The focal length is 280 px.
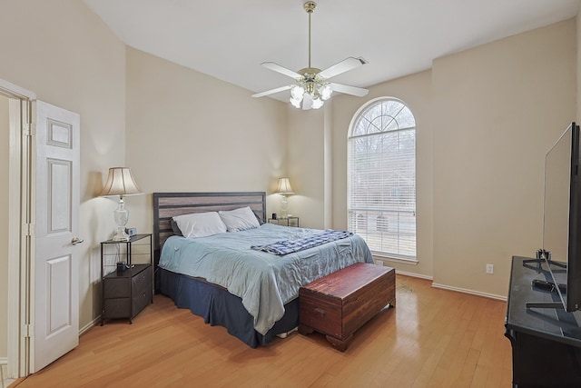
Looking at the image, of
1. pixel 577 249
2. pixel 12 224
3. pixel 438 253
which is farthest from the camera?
pixel 438 253

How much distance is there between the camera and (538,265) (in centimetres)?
204

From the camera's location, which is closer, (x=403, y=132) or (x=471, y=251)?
(x=471, y=251)

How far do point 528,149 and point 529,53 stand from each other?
3.64ft

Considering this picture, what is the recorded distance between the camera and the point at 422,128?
14.1ft

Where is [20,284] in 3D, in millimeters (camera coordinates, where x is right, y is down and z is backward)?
(-2038, 685, -2094)

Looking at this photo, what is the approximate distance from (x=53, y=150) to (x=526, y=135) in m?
4.81

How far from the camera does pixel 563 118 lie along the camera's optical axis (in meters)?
3.02

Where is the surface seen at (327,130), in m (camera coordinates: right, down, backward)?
(0.70, -1.20, -5.25)

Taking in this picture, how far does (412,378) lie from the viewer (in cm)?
202

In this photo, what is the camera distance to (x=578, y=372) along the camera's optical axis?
1.11 m

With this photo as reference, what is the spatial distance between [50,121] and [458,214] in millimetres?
4534

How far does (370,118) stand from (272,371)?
4.22 m

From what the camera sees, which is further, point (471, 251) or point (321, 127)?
point (321, 127)

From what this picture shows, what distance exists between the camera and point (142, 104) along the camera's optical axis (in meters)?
3.63

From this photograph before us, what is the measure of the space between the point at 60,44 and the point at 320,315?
10.9 ft

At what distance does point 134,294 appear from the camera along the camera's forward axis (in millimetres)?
2957

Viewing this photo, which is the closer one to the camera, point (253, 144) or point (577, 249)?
point (577, 249)

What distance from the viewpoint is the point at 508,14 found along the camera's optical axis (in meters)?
2.90

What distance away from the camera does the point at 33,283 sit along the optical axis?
2.11 m

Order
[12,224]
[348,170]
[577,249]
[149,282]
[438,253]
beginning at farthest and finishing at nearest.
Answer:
[348,170] > [438,253] > [149,282] > [12,224] > [577,249]

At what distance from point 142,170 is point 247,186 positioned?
6.05 feet

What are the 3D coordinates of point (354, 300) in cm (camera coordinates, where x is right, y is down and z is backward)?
(58, 96, -250)
